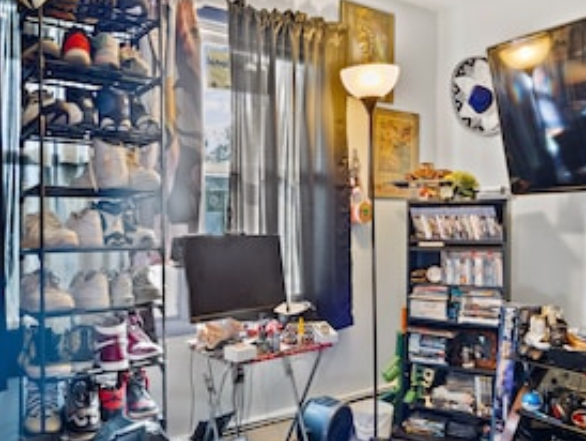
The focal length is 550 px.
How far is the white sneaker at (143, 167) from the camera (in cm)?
215.1
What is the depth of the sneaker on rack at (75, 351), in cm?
204.9
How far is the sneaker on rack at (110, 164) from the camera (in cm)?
207.8
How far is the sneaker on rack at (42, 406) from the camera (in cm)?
199.7
